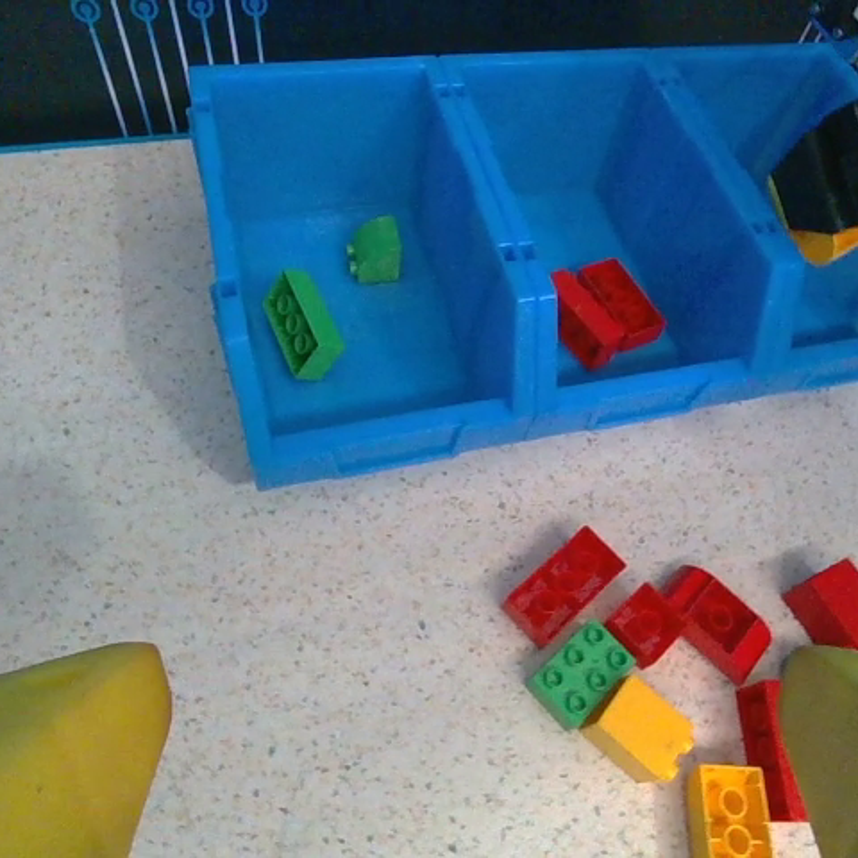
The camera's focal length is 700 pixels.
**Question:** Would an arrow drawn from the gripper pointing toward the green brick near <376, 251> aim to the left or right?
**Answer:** left

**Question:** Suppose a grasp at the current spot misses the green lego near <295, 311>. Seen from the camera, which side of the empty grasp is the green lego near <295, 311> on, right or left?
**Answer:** left

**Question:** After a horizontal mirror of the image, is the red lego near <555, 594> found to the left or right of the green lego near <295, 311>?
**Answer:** left

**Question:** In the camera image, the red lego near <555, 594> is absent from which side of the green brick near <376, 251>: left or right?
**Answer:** left

